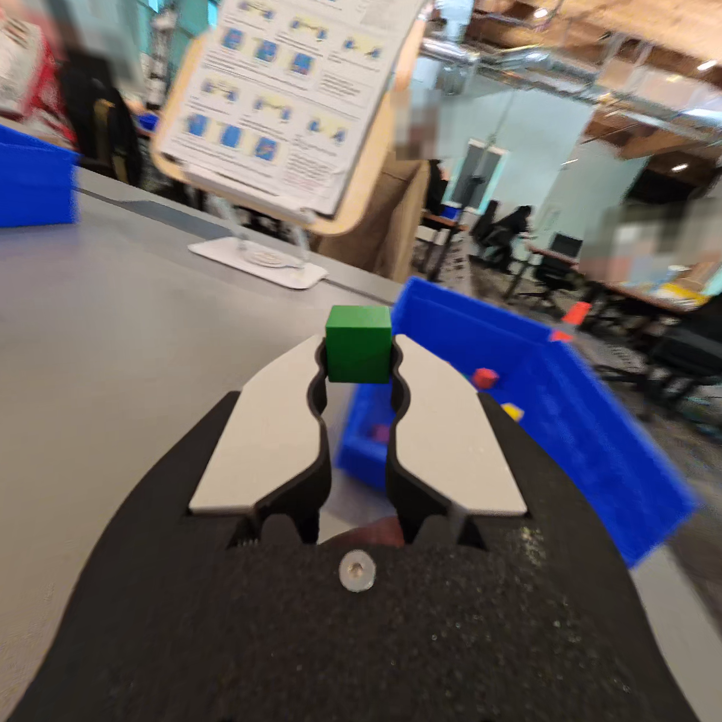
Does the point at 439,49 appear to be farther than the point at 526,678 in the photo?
Yes

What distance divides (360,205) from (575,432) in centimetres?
40.2

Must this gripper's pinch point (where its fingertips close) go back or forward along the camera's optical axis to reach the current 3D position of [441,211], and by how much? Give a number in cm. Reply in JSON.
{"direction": "forward", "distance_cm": 190.1}

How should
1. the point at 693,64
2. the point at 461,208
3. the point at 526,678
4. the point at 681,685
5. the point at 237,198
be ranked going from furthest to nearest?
the point at 693,64 → the point at 461,208 → the point at 237,198 → the point at 681,685 → the point at 526,678

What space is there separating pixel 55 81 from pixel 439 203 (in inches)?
71.09

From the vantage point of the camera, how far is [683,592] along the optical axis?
24.8 centimetres

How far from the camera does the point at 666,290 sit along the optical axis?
222.5cm

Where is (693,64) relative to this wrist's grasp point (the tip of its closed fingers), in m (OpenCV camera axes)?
(4.107, -3.655, 3.596)

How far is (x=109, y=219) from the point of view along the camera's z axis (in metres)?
0.56

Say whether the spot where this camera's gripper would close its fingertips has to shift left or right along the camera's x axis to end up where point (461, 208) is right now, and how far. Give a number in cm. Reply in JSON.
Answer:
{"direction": "right", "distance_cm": 54.4}

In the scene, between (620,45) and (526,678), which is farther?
(620,45)

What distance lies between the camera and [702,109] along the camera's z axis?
3.79m

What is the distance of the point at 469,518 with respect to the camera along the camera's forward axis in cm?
6.2

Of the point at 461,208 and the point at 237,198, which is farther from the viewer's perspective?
the point at 461,208

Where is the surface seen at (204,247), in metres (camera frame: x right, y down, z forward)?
(-0.288, -0.209, 0.558)

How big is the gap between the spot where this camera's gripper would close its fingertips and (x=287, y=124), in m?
0.48

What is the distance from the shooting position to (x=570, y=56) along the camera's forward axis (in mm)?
3851

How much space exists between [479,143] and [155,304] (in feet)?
5.69

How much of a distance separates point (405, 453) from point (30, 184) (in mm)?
632

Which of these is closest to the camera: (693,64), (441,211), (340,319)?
(340,319)

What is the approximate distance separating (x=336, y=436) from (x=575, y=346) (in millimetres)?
3897

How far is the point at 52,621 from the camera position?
0.450ft

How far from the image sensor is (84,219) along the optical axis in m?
0.52

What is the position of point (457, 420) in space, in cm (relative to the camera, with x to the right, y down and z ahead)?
(2.6, 1.6, 8.3)

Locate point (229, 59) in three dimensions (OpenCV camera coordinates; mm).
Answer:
(-201, -461, 462)

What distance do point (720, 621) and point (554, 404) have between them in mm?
1546

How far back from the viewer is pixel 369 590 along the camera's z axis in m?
0.05
